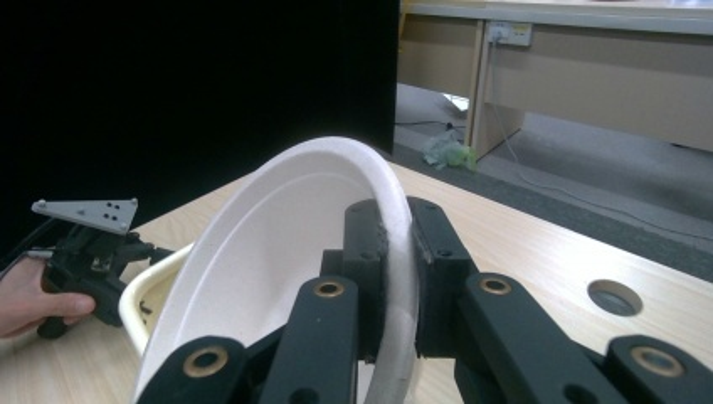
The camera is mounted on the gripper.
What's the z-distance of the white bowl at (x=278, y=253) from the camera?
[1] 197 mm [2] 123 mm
1
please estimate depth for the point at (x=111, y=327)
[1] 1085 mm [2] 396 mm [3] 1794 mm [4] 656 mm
2
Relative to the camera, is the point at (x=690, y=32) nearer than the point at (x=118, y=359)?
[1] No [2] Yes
1
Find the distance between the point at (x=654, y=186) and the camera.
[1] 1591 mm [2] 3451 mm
1
